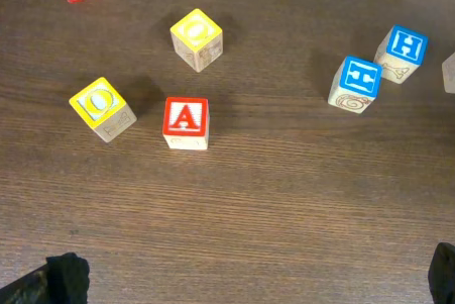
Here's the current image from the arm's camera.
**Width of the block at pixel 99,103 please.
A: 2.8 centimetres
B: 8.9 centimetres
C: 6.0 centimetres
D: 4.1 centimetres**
D

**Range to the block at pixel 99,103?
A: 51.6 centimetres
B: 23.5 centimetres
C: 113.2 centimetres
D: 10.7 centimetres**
B

